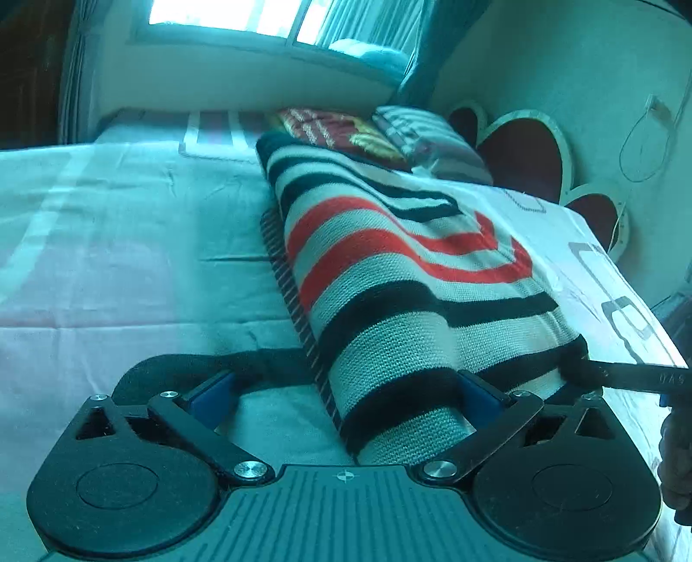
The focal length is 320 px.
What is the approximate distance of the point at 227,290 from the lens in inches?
7.25

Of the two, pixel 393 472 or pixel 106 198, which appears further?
pixel 106 198

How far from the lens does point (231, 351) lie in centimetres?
15.5

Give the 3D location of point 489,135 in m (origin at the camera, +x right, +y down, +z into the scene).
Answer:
(0.854, -0.997, 1.617)

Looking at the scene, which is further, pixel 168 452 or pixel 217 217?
pixel 217 217

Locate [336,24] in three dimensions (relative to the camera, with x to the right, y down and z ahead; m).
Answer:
(-0.106, -2.641, 2.230)

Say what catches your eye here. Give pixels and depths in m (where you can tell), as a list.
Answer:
- striped pillow (432, 138): 1.339 m
- heart-shaped headboard (527, 151): 1.423 m
- bed sheet (129, 259): 0.164 m
- window (259, 17)
- knit sweater (389, 276): 0.153 m
- red patterned cushion (341, 129): 1.241 m

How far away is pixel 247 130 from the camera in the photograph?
4.246 feet

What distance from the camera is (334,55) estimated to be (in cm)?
145.6

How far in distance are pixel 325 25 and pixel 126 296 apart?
10.836 ft

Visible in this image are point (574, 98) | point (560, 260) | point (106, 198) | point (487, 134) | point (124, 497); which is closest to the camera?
point (124, 497)

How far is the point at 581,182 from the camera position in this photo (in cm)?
123.0

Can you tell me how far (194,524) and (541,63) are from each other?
2.22 metres

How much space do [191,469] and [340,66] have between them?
201.5cm

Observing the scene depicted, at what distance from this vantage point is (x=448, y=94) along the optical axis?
68.97 inches

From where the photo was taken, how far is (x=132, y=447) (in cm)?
6.2

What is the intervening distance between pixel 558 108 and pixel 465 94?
72.0 cm

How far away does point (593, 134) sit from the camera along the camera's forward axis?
1.11 m
